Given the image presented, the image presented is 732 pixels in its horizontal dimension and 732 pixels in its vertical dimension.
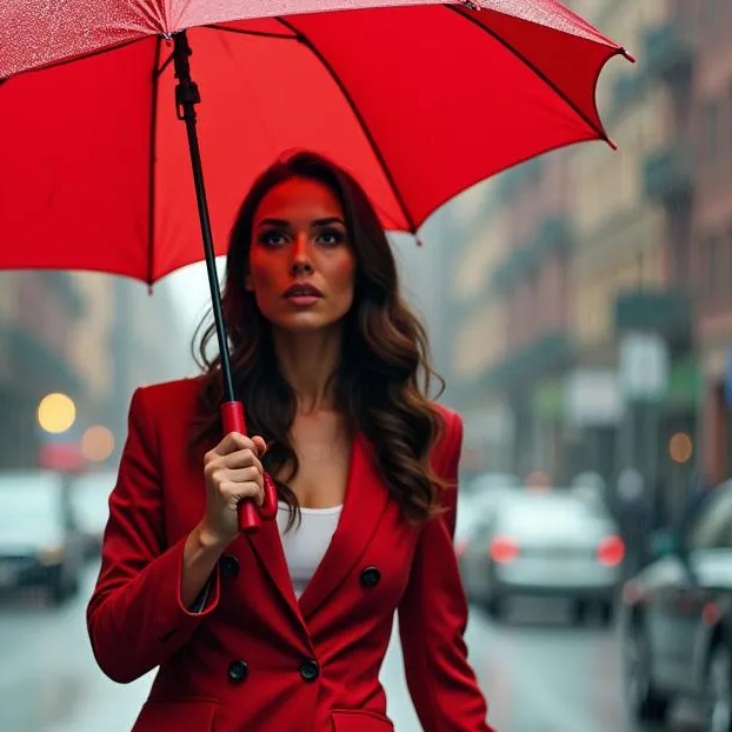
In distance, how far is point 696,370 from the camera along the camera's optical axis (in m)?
53.0

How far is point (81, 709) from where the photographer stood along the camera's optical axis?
15737 mm

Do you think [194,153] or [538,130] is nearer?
[194,153]

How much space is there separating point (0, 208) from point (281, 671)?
1.60 metres

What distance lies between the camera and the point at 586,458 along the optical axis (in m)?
73.5

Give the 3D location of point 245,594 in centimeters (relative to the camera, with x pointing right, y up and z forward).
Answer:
(-17, -33, 348)

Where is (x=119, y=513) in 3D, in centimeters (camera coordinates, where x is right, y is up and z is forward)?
(-37, -22, 363)

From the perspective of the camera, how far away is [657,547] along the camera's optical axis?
1441 cm

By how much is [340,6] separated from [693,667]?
33.4 feet

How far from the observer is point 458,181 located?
16.1 feet

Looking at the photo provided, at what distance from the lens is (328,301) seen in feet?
12.3

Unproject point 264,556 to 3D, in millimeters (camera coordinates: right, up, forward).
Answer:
(-145, -270, 3478)

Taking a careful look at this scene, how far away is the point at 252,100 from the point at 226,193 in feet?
0.64

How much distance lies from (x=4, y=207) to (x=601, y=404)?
45.6 meters

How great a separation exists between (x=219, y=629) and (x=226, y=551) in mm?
111

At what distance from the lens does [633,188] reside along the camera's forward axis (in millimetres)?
65145

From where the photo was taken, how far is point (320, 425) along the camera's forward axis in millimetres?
3762

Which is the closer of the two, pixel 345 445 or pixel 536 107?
pixel 345 445

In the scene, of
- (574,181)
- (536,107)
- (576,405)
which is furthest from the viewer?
(574,181)

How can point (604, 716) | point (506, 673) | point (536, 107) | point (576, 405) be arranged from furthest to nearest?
1. point (576, 405)
2. point (506, 673)
3. point (604, 716)
4. point (536, 107)

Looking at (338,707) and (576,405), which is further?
(576,405)

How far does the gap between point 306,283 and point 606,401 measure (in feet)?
153

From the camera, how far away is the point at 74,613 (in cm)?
2860
